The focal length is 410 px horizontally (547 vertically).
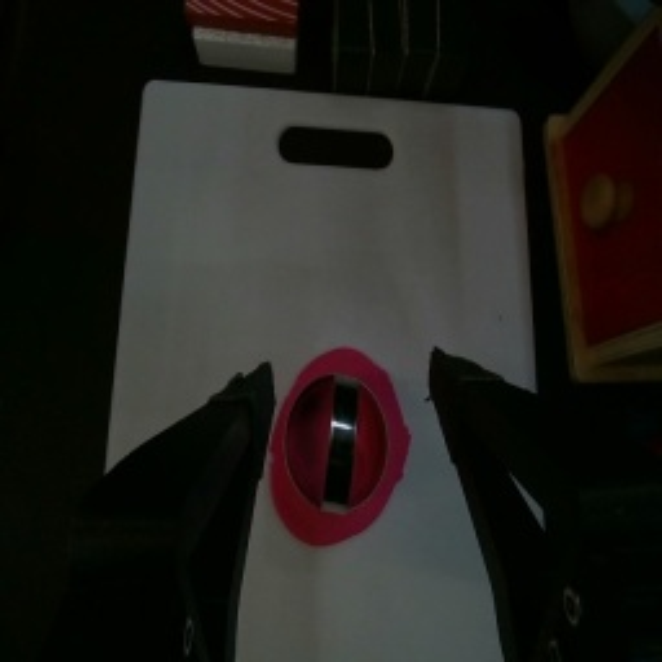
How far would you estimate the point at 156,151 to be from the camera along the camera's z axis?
0.904 ft

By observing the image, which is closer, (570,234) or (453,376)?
(453,376)

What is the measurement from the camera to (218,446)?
0.090 metres

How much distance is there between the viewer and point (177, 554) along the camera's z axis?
0.070 m

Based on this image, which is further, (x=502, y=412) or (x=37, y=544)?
(x=37, y=544)

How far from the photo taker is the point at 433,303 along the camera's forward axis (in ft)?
0.900

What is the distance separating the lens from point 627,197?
0.707 ft

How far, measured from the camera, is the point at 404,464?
0.255 meters

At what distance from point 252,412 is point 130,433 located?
6.69 inches

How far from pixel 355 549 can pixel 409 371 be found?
91 millimetres

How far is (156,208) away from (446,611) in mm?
268

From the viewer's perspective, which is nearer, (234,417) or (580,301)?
(234,417)

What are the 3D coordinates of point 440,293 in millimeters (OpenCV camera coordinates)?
(75, -19, 276)

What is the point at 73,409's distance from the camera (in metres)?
0.249

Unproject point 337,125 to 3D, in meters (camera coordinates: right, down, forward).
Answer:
(0.005, -0.109, 0.286)

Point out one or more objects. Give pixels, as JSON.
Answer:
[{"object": "cutter", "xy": [340, 435]}, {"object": "dough", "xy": [293, 482]}]

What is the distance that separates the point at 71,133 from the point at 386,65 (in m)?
0.217

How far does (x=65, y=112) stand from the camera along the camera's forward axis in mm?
275
